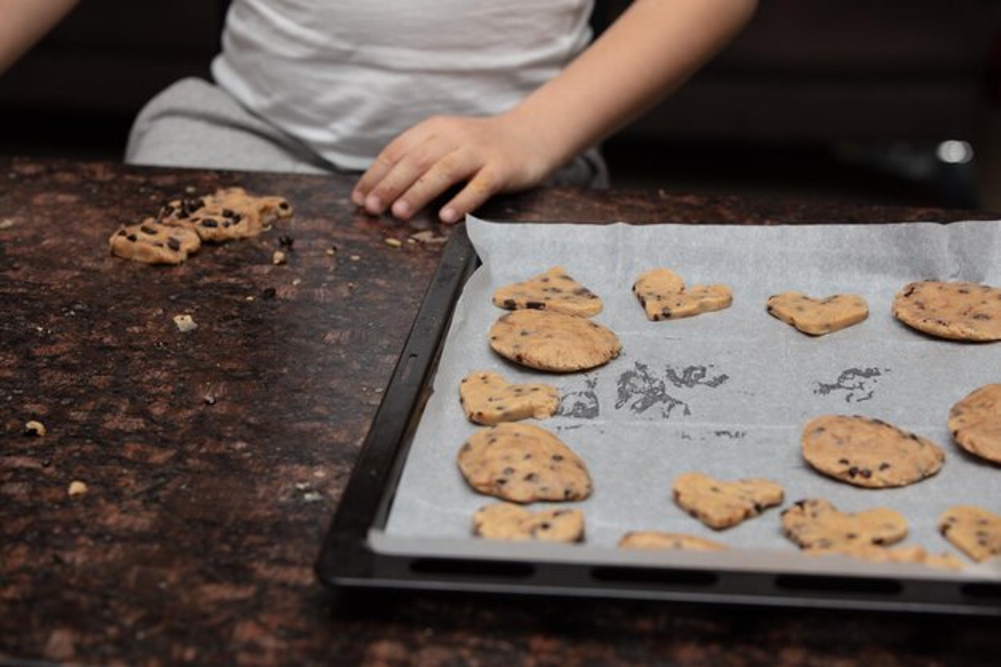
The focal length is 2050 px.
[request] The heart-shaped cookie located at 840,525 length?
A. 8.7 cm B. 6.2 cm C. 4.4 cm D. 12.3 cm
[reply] B. 6.2 cm
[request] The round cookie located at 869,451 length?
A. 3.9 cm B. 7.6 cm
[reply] B. 7.6 cm
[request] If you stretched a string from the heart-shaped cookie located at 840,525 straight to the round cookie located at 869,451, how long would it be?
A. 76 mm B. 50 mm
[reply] A. 76 mm
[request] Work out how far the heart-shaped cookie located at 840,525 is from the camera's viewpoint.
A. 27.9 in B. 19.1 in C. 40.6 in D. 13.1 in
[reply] C. 40.6 in
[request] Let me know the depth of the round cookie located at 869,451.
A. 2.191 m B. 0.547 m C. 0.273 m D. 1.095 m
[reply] D. 1.095 m
